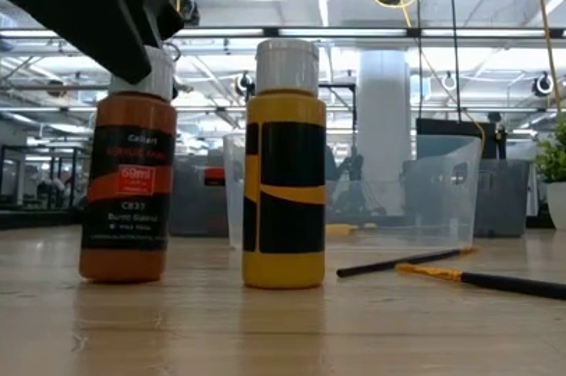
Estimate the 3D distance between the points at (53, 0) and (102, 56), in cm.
3.0
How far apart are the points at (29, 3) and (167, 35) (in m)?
0.123
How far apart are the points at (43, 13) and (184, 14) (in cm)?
11.9
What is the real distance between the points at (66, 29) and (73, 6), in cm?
1.0
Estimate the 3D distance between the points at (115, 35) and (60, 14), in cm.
2.3
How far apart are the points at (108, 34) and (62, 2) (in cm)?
2.3
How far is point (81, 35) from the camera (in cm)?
19.2
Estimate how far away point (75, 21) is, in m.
0.191
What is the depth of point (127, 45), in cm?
19.4
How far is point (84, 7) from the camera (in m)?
0.191
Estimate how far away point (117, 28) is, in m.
0.193
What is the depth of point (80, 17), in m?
0.191
